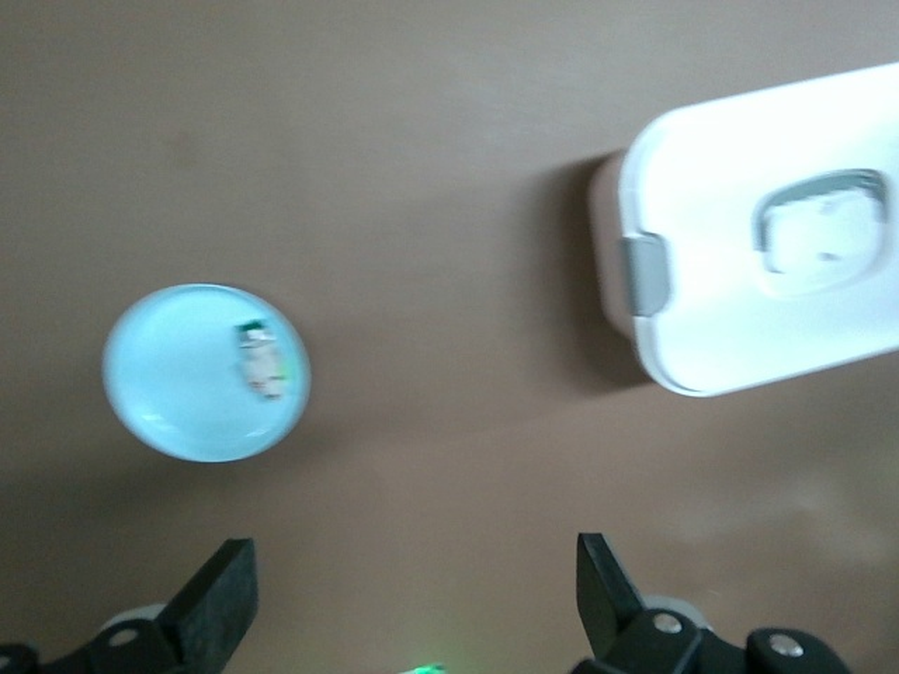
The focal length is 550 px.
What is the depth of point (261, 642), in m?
0.632
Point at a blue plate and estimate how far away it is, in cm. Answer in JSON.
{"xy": [174, 407], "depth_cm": 54.9}
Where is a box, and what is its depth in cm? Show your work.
Pixel: (759, 281)
Opposite edges: (734, 96), (792, 377)
Span in the image = √((792 − 734)² + (377 − 96)²) = 287 px
Real span ≈ 24.2 cm
Depth = focal length × real span ÷ span in the image = 550 × 24.2 ÷ 287 = 46.4 cm
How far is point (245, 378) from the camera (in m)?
0.552
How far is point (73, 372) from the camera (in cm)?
53.1
